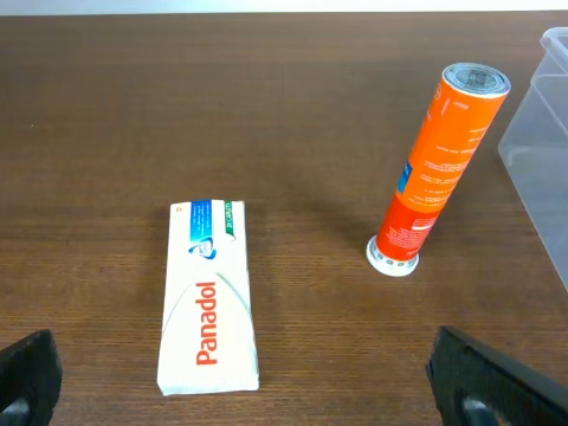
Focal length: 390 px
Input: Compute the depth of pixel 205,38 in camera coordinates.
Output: approx. 20 inches
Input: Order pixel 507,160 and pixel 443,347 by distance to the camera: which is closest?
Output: pixel 443,347
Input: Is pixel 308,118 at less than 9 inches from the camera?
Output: no
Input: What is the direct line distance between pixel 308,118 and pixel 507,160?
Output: approx. 7 inches
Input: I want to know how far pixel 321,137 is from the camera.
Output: approx. 14 inches
